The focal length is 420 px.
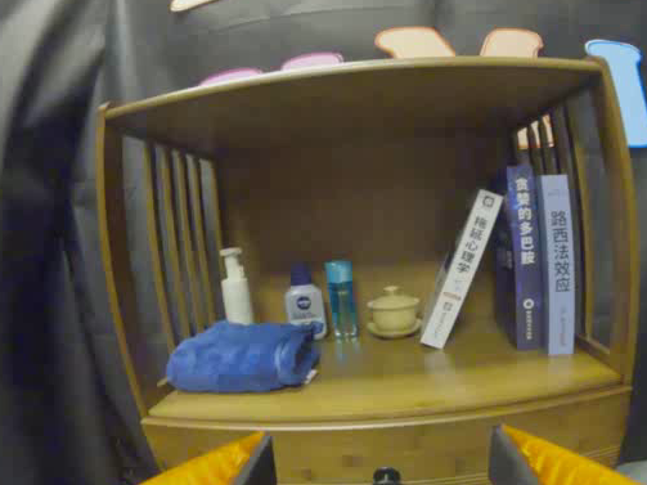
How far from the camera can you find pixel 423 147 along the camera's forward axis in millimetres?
714

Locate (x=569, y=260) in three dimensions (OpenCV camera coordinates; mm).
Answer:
(293, 20, 445)

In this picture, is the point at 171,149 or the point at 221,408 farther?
the point at 171,149

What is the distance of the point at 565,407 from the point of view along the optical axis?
34.0 cm

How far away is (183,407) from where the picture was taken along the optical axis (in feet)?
1.433

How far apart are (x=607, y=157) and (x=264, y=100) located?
1.236 ft

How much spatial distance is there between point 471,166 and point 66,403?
0.963m

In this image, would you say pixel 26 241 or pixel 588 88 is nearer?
pixel 588 88

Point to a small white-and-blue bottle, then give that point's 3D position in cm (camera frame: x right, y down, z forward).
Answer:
[306, 301], at (-2.8, 10.8, 67.1)

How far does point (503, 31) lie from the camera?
733 millimetres

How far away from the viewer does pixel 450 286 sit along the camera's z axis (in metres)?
0.544

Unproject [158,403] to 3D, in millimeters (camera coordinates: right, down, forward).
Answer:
(-205, 213, 445)

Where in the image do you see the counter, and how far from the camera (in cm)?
(385, 384), 45.9 cm

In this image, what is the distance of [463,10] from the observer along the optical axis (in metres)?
0.743

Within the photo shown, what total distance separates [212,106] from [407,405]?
0.423 meters

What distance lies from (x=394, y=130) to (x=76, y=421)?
0.888 metres

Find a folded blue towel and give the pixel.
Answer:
(241, 356)

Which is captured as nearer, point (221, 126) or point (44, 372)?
point (221, 126)

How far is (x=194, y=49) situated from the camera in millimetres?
818

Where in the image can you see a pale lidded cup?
(392,309)

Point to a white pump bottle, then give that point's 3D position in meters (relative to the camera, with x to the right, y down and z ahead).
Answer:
(237, 286), at (-0.138, 0.077, 0.655)

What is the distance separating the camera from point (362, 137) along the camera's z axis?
66.1 centimetres
